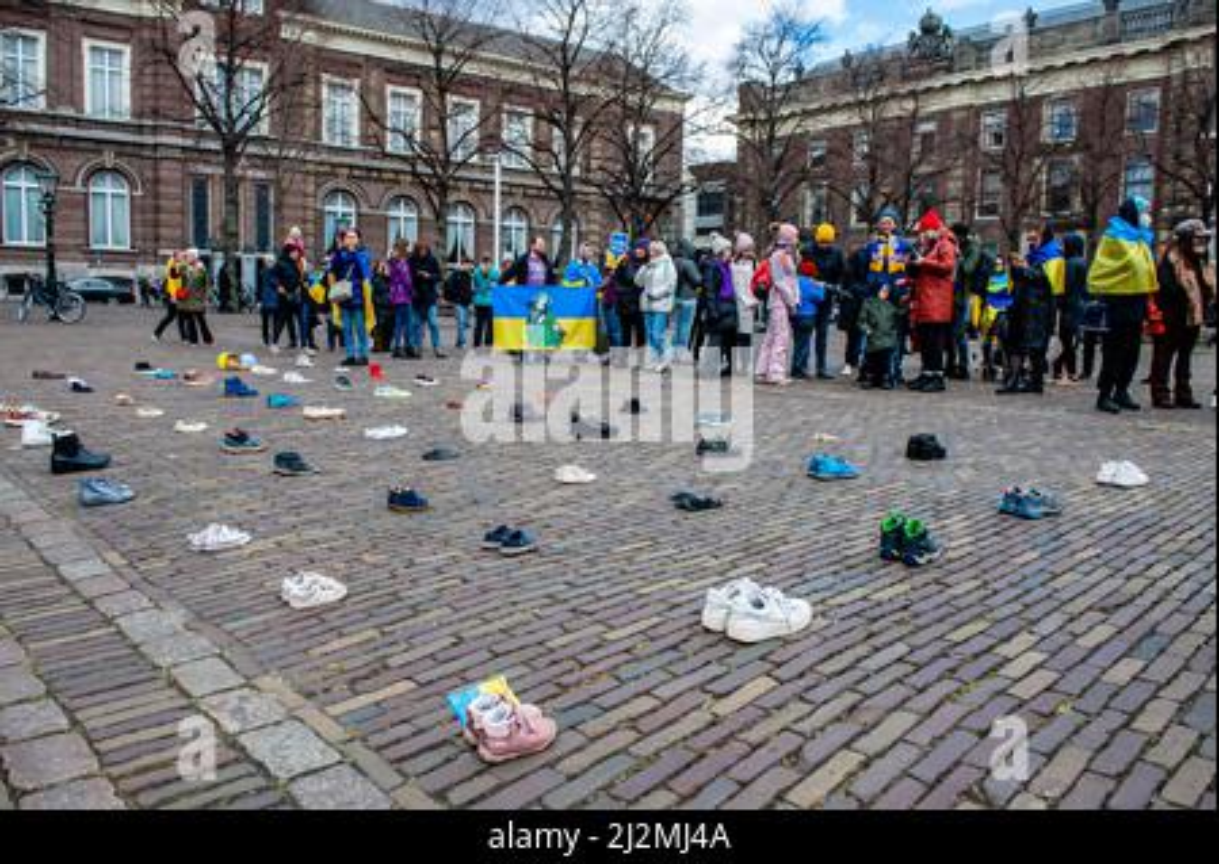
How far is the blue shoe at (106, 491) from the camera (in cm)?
617.6
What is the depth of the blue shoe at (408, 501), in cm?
605.5
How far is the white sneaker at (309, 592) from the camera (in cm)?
433.6
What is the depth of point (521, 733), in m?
2.979
